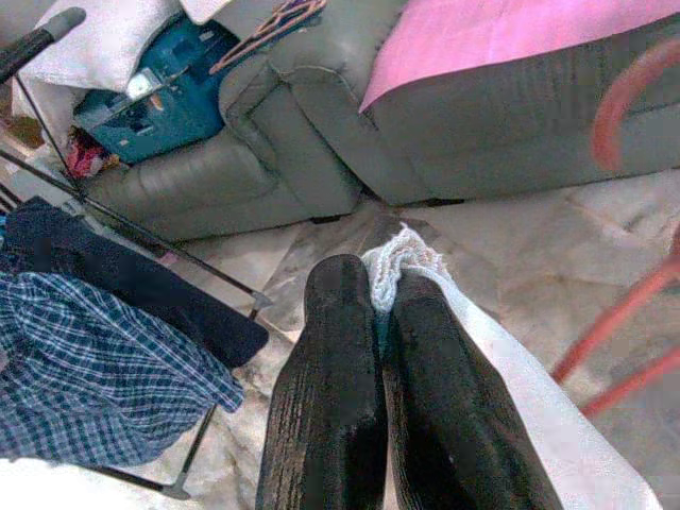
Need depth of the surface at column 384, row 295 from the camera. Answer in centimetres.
8.3cm
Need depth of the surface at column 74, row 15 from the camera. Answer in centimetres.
60.7cm
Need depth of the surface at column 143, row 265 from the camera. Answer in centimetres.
54.6cm
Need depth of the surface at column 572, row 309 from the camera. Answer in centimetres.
82.2cm
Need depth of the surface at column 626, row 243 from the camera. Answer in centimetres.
84.9cm
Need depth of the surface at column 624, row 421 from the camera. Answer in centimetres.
67.5cm
